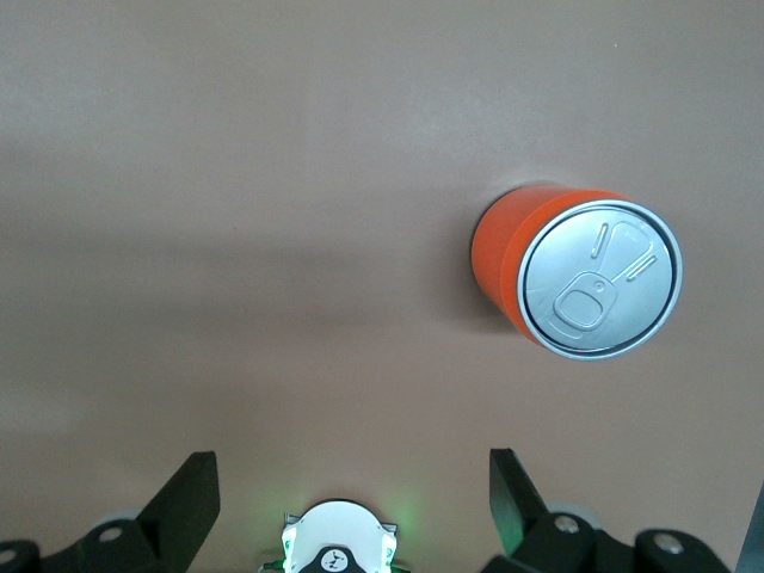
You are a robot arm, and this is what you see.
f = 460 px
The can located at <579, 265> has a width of 16.6 centimeters.
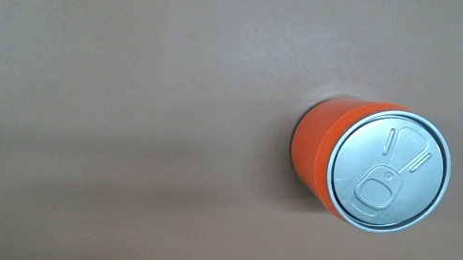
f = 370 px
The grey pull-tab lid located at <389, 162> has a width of 16.1 centimeters.
